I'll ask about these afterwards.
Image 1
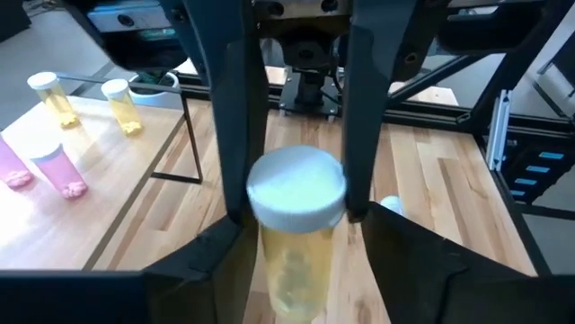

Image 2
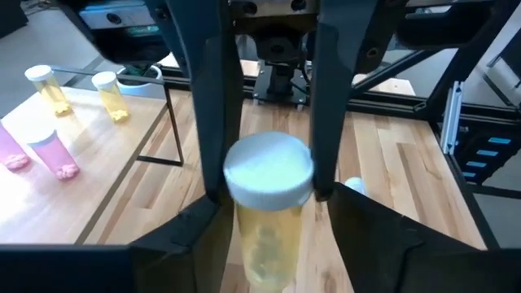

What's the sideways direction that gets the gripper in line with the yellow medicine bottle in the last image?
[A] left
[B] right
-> A
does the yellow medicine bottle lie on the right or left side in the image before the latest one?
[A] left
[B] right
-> A
